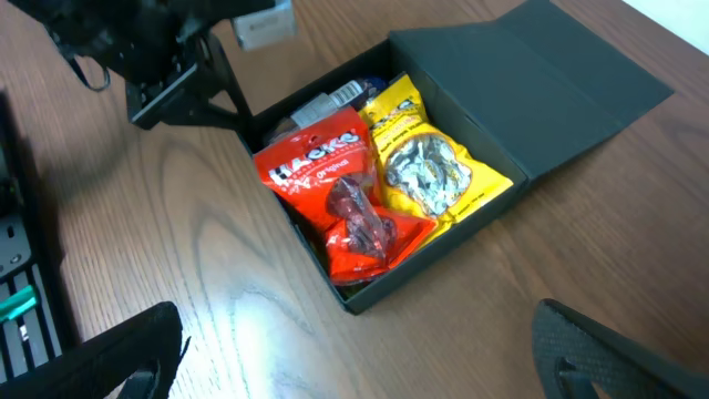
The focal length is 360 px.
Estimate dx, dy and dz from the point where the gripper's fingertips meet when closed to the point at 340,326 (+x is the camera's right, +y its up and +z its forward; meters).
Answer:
(-0.010, -0.086, 0.244)

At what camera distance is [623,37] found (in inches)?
16.80

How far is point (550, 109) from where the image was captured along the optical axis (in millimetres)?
361

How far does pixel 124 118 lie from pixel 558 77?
1.758 feet

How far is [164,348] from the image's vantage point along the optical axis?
0.090 m

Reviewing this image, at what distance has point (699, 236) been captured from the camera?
334 mm

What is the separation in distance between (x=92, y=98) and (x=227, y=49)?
194 mm

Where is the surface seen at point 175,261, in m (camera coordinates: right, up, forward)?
(-0.187, -0.068, 0.382)

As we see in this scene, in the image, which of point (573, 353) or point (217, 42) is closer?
point (573, 353)

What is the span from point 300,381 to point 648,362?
31.3 centimetres

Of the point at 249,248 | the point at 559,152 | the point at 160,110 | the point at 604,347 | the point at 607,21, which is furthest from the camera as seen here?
the point at 607,21

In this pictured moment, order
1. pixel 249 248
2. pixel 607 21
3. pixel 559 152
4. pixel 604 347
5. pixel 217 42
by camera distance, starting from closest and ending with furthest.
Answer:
pixel 604 347
pixel 217 42
pixel 559 152
pixel 249 248
pixel 607 21

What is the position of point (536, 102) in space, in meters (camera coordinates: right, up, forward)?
(0.187, 0.096, 0.361)

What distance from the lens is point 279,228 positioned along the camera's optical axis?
38.2cm

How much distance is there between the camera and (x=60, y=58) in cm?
51.8

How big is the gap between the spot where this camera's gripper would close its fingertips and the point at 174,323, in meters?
0.047

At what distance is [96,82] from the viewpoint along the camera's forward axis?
0.492 m

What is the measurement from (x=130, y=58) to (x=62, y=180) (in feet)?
1.022

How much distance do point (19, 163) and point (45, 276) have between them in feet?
0.568

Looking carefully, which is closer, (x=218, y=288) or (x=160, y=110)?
(x=160, y=110)

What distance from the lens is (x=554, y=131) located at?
33.6cm

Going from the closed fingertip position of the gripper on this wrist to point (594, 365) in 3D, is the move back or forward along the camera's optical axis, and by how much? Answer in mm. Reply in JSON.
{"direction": "back", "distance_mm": 27}

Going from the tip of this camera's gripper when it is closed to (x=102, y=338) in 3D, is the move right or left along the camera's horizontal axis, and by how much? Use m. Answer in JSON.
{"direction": "left", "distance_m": 0.052}

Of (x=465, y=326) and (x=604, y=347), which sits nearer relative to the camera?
(x=604, y=347)

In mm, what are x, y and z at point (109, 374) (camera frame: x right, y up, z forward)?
(-49, -36, 72)

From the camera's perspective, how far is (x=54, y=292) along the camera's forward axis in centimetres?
37.4

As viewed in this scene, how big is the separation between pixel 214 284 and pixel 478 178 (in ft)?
0.912
